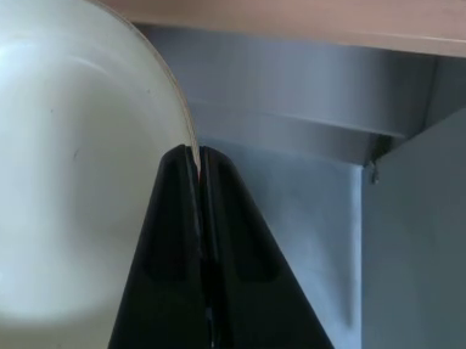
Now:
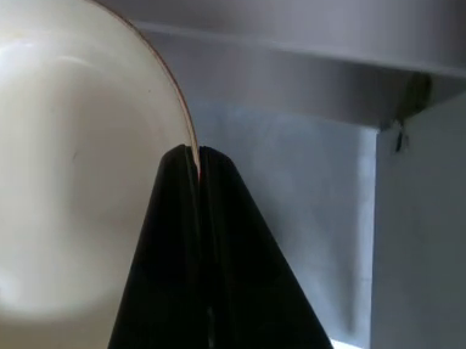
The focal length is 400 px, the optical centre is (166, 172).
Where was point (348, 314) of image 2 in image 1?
[346, 310]
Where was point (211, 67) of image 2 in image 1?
[232, 119]
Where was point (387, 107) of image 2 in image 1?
[365, 149]
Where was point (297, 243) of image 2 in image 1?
[303, 254]
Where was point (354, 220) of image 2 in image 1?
[347, 235]
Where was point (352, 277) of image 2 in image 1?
[347, 281]
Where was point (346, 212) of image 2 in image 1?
[340, 229]
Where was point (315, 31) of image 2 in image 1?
[304, 110]
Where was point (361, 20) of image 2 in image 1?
[332, 103]
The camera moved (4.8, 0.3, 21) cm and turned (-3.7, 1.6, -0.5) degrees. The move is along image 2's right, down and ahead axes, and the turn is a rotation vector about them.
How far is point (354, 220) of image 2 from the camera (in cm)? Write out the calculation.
Same point in image 1: (347, 235)
Lens distortion: small
With the camera's turn undone = (347, 235) rotated by (3.7, -1.6, 0.5) degrees = (332, 210)
Parallax in x = 332 - 354 = -22 px
Pixels from centre = 332 - 166 = 166 px
Depth = (focal length × move right - pixels from centre × move ahead) / parallax = (400 × 4.8 - 166 × 21) / (-22) = (1920 - 3486) / (-22) = -1566 / (-22) = 71.2 cm
